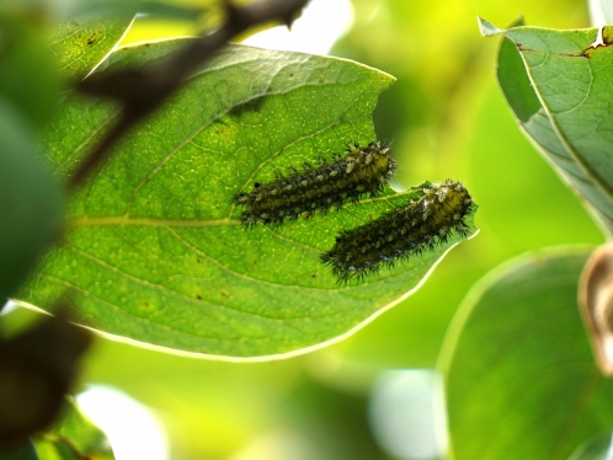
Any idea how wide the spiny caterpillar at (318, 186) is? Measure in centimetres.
0.7 centimetres
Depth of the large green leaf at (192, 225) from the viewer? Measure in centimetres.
16.8 centimetres
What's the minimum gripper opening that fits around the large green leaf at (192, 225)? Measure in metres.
0.045 metres
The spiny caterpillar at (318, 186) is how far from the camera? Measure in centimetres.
16.8 centimetres
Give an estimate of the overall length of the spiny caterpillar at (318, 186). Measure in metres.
0.022 metres
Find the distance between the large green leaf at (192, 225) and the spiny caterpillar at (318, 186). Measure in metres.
0.018 metres
